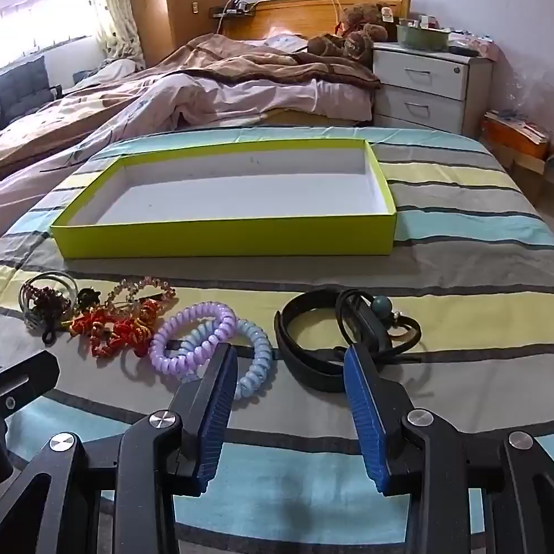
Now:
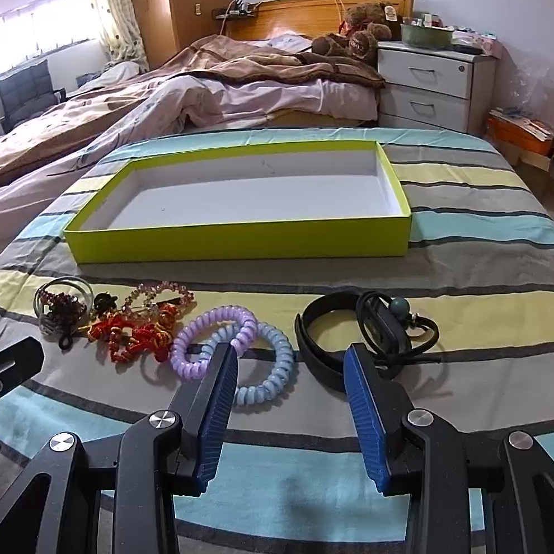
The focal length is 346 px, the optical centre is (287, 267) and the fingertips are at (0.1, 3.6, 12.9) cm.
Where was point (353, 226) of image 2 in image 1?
[339, 224]
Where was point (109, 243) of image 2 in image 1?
[95, 239]
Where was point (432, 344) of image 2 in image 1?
[413, 344]
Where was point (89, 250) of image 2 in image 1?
[76, 246]
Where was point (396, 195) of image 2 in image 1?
[382, 193]
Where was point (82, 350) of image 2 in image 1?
[65, 344]
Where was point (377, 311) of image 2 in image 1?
[359, 309]
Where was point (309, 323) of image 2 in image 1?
[289, 320]
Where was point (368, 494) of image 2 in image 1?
[344, 495]
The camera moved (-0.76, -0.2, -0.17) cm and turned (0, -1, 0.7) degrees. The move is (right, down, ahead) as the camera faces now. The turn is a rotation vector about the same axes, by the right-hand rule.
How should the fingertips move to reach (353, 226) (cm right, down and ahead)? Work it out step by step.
Match in image 1: (339, 224)
Lens distortion: too large to triangulate
Depth by eye ≈ 22.6 cm
Right of the camera = (x - centre x) * depth / focal length = (353 - 287) * 22.6 / 346 = 4.3 cm
Down from the camera = (y - centre y) * depth / focal length = (226 - 267) * 22.6 / 346 = -2.7 cm
From the fingertips = (right, down, depth) - fingertips = (4.3, -2.7, 22.6) - (0.1, 3.6, 12.9) = (4.2, -6.3, 9.7) cm
Between the fingers? no
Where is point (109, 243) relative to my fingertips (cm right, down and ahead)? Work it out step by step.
Match in image 1: (95, 239)
Lens distortion: too large to triangulate
Depth by eye ≈ 24.9 cm
Right of the camera ≈ -14.2 cm
Down from the camera ≈ -1.9 cm
From the fingertips = (right, down, depth) - fingertips = (-14.2, -1.9, 24.9) - (0.1, 3.6, 12.9) = (-14.3, -5.5, 12.0) cm
Between the fingers? no
